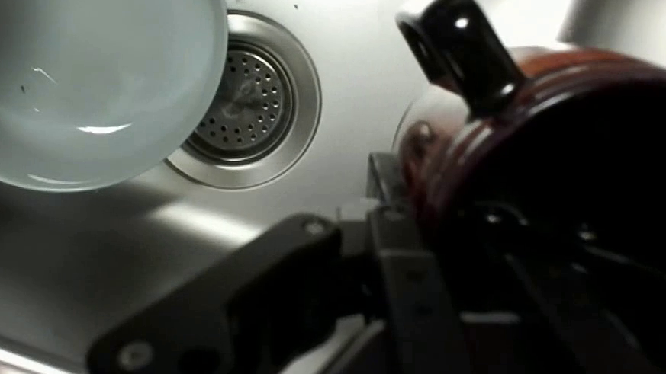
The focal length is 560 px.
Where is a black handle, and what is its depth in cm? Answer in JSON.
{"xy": [469, 52], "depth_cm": 13.5}
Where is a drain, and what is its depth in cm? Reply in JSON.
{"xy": [254, 109], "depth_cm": 37.7}
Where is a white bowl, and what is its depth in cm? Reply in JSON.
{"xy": [56, 30], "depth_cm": 35.7}
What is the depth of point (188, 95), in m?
0.35
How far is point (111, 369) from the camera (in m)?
0.08
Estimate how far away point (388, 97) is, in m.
0.38
